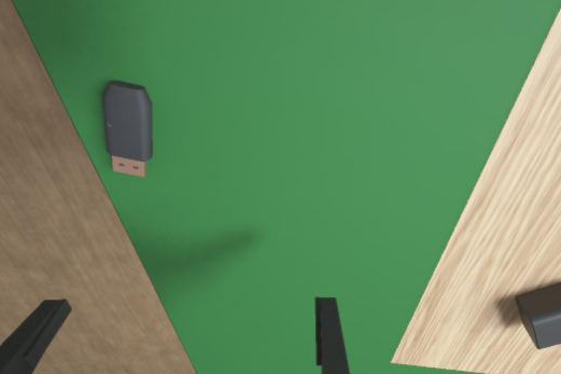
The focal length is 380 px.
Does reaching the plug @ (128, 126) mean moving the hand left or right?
left
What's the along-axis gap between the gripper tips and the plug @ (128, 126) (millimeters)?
56
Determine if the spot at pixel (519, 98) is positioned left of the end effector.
no
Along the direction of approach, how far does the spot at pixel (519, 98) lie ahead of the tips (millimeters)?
63
